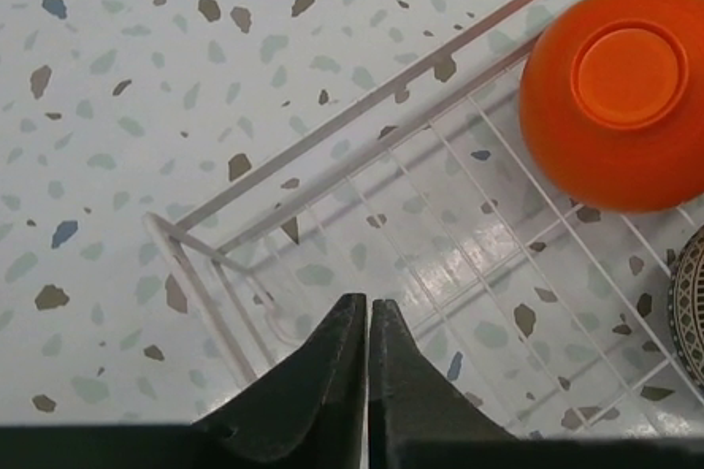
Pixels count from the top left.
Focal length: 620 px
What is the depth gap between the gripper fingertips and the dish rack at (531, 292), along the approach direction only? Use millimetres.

116

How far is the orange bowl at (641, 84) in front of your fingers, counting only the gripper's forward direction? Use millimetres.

128

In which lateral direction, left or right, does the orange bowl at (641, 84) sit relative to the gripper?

right

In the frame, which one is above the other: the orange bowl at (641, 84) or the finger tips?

the orange bowl at (641, 84)

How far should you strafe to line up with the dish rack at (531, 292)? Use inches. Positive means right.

+3.2

